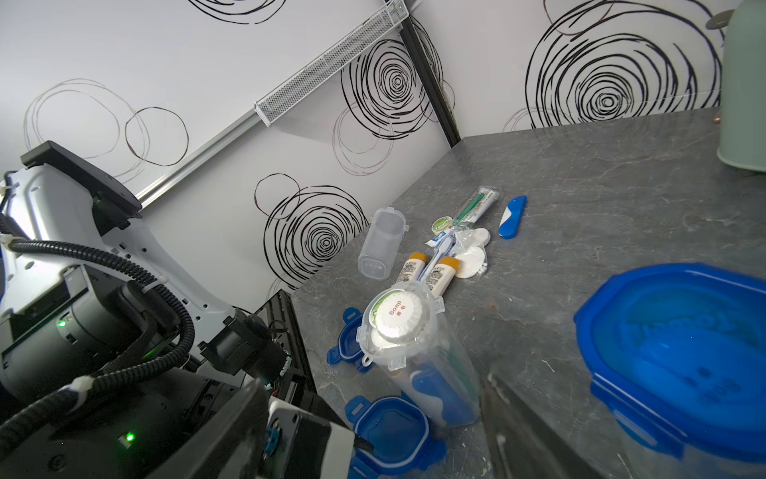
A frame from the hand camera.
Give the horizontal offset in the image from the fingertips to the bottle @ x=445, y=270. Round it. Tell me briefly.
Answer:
Roughly 11 cm to the right.
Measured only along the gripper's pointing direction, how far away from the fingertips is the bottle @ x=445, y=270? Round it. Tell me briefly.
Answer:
Approx. 30 cm.
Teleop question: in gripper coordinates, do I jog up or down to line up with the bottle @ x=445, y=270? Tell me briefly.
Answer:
You'd move down.
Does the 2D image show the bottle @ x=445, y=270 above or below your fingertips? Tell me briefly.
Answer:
The bottle @ x=445, y=270 appears above the fingertips in the 2D image.
